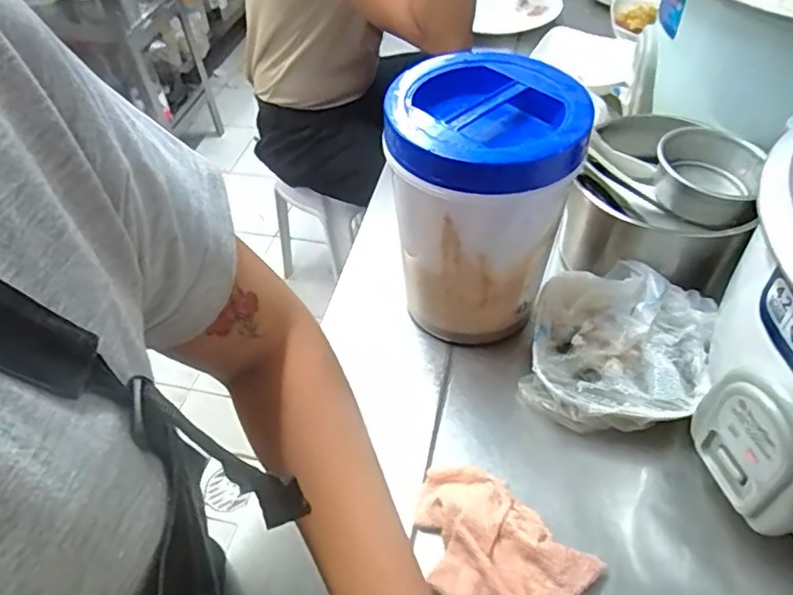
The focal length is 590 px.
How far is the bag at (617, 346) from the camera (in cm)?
55.6
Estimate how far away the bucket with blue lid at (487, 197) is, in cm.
54.9
